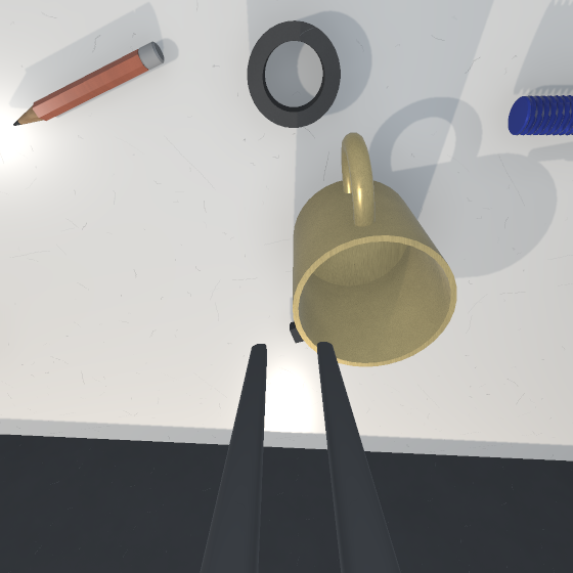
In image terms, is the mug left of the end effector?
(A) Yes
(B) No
B
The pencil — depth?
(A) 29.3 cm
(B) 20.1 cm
B
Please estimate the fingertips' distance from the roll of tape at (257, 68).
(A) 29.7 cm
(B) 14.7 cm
B
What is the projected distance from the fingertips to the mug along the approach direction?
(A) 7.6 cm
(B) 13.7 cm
B
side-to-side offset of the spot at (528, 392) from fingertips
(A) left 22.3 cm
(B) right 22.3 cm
B
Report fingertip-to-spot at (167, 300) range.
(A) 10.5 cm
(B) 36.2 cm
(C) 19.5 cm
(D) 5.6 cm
C
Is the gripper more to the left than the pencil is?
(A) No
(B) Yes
A
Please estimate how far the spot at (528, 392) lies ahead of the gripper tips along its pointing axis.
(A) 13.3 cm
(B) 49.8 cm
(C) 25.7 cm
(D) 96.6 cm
A
